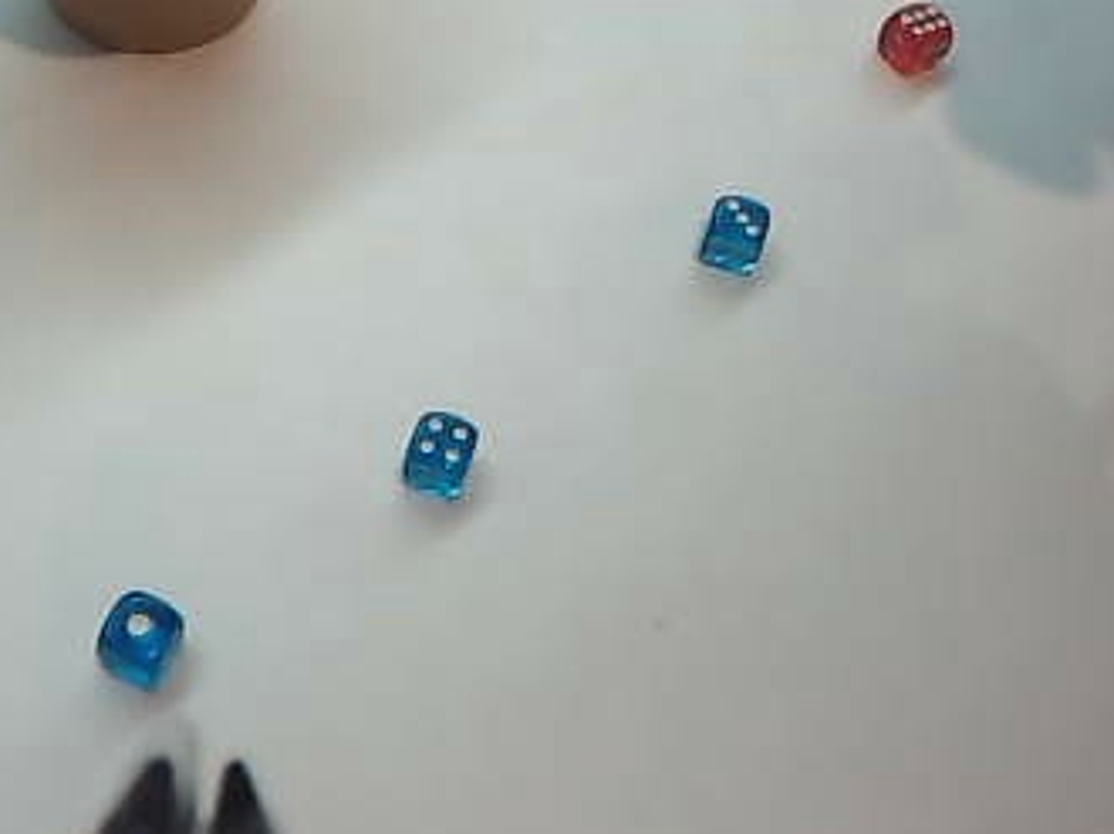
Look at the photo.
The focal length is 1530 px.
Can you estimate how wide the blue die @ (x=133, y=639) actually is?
I'd estimate 1.4cm.

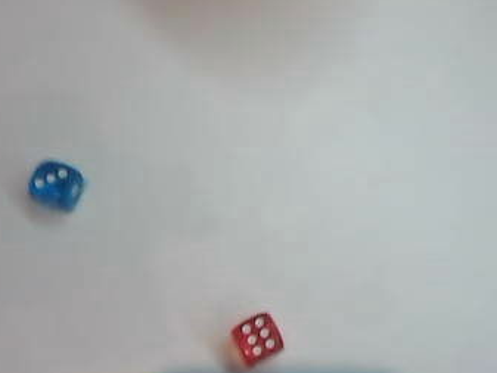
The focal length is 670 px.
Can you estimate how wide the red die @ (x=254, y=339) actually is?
I'd estimate 1.2cm.

